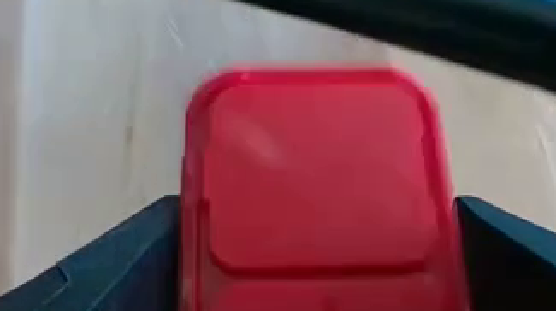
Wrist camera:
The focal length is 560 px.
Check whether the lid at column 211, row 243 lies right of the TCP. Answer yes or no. no
